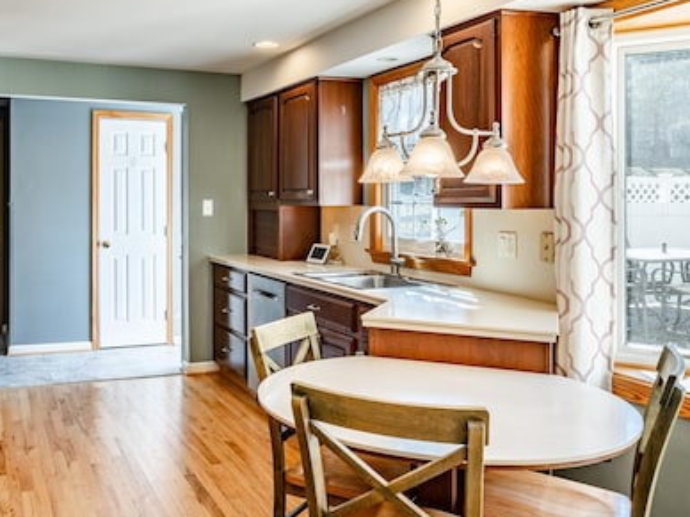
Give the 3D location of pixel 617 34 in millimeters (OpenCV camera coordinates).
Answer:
(1078, -891, 2927)

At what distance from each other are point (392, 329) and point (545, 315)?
61 cm

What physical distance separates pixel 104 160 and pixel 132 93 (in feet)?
4.46

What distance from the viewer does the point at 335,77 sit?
450cm

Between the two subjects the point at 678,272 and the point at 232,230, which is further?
the point at 232,230

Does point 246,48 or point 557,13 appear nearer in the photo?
point 557,13

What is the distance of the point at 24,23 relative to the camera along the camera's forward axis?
12.6ft

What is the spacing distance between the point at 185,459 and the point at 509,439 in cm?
233

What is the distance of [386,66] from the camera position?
13.7 feet

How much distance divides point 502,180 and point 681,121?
3.33 ft

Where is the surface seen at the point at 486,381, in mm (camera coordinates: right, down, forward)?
(430, 377, 2233)

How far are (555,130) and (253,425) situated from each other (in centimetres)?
239

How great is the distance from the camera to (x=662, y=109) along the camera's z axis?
2868mm

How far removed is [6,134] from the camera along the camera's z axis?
6.01 meters

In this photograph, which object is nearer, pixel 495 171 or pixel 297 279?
pixel 495 171

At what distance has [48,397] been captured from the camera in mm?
4713

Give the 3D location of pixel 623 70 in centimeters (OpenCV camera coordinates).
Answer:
(111, -76, 296)

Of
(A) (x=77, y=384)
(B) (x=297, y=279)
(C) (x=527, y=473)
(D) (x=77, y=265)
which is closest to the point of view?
(C) (x=527, y=473)

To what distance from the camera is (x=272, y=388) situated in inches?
83.6

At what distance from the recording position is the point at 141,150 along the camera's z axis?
6412mm

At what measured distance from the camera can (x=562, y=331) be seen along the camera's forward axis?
2.73 m

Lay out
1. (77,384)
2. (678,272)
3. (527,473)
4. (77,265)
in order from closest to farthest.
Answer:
(527,473)
(678,272)
(77,384)
(77,265)

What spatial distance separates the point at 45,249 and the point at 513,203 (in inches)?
179
